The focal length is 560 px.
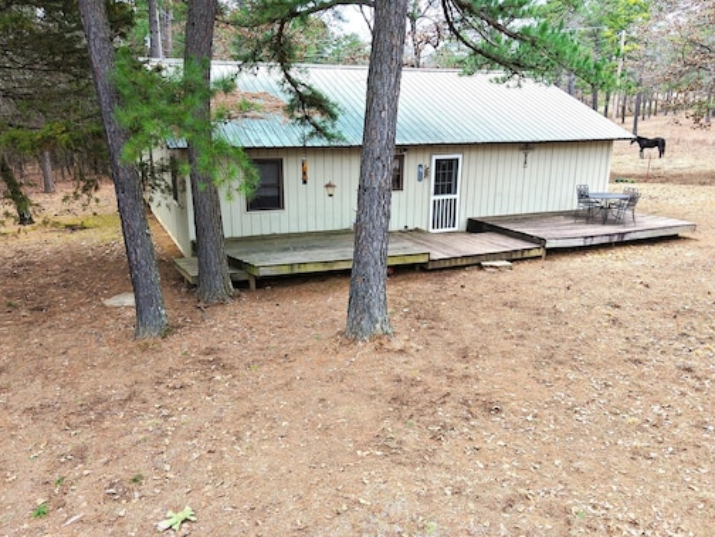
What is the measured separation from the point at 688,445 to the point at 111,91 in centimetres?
615

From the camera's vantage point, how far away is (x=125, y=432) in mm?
4683

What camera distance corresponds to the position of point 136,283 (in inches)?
252

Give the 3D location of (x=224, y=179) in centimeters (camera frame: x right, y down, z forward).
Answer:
(-123, -82, 521)

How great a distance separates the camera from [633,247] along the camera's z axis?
10918 millimetres

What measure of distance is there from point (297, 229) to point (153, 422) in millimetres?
5995

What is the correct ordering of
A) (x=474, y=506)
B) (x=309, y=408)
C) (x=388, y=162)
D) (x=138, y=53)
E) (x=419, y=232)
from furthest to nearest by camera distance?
(x=419, y=232), (x=138, y=53), (x=388, y=162), (x=309, y=408), (x=474, y=506)

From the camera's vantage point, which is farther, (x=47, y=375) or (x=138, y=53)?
(x=138, y=53)

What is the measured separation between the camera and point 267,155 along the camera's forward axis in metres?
9.81

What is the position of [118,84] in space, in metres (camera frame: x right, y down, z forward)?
(-2.27, -1.74, 5.36)

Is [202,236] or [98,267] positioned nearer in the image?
[202,236]

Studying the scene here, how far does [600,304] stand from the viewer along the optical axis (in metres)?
7.62

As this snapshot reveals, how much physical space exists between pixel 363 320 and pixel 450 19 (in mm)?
4250

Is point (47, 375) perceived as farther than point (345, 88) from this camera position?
No

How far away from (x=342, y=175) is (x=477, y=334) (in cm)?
498

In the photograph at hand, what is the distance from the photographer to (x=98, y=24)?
18.6 feet

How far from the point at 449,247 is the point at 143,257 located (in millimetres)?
5515

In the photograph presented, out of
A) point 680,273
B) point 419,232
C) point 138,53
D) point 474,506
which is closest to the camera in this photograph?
point 474,506

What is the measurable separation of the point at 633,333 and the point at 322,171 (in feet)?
19.6

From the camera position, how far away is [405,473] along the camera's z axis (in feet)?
13.2

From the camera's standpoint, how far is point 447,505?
145 inches

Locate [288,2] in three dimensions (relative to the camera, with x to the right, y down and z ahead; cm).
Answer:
(-87, -337, 722)

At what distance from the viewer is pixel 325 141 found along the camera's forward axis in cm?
995
